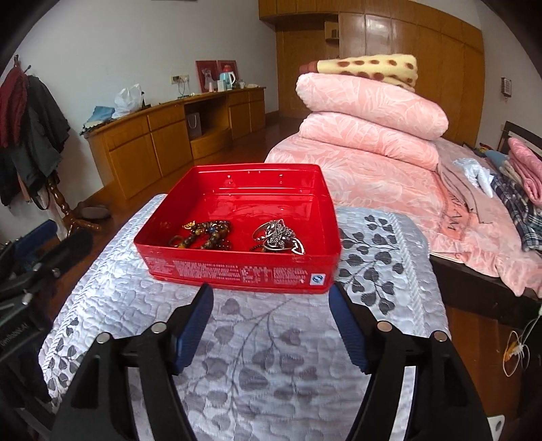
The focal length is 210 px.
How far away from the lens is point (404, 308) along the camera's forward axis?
0.672ft

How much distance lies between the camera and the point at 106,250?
298 mm

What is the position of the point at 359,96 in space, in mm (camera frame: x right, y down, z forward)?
(332, -506, 613)

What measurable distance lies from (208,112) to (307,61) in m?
2.29

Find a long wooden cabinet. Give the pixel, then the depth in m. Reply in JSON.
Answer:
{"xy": [169, 136], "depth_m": 1.431}

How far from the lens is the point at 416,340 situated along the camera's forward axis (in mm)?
62

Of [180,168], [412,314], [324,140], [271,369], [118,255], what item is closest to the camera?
[271,369]

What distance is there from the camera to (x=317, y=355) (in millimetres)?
179

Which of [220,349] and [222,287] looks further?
[222,287]

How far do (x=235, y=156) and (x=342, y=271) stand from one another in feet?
6.08

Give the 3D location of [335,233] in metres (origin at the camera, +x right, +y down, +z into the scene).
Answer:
(0.073, 0.003, 0.227)

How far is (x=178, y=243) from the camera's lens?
11.93 inches

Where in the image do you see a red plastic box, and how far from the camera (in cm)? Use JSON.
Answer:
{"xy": [237, 268], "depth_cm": 21.4}

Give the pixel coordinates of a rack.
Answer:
[60,202]

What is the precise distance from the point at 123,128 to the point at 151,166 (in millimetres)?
408

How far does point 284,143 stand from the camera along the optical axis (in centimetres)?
81.1

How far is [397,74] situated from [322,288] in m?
0.87

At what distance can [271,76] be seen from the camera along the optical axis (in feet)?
10.00

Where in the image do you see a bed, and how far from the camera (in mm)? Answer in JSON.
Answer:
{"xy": [389, 190], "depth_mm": 583}

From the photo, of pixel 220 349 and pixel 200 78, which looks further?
pixel 200 78

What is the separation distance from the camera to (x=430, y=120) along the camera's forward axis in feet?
1.72

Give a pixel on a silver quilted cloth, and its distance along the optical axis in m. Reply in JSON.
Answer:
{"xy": [271, 339], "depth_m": 0.196}
